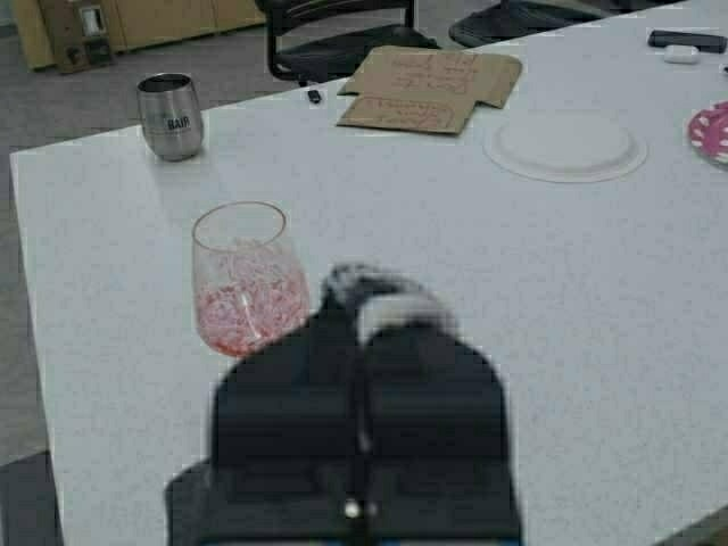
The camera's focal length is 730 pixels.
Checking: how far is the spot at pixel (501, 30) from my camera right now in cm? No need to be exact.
213

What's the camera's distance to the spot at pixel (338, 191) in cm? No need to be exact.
89

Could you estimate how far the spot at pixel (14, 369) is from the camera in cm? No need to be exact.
185

